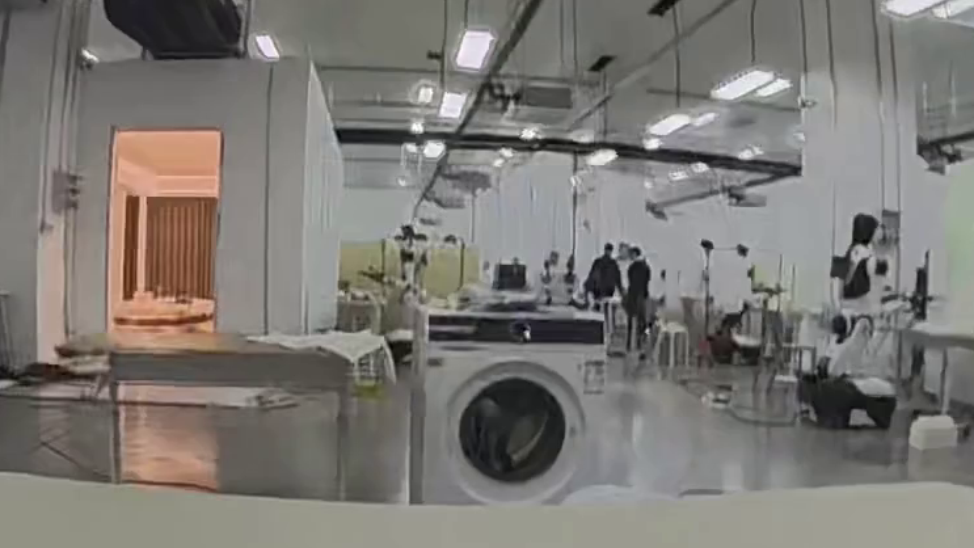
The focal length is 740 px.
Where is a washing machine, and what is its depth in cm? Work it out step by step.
Position in the image: (511, 392)
Edge pixels: (424, 400), (595, 413)
Apparent size = sqrt((595 - 424)**2 + (413 - 400)**2) = 171 px
Real size ~ 56.4 cm
Distance = focal length * real size / apparent size = 740 * 56.4 / 171 = 244.1 cm
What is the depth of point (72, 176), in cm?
666.9
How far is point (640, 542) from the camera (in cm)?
107.2
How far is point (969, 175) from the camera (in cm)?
512.6
